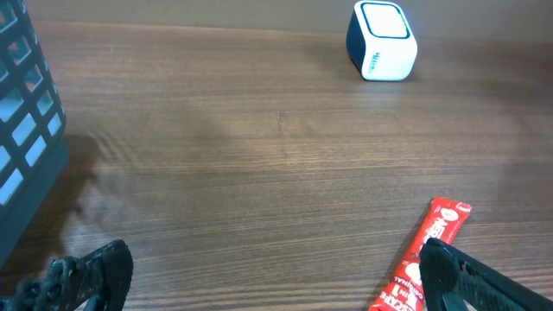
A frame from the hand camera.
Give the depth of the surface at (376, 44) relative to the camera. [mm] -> 430 millimeters
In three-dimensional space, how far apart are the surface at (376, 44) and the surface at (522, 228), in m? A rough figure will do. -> 0.30 meters
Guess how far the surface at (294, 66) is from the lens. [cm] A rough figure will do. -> 47 centimeters
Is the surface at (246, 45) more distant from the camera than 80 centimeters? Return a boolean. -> false
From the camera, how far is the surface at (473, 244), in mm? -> 262 millimeters
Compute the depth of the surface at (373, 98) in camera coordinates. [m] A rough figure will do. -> 0.43 meters
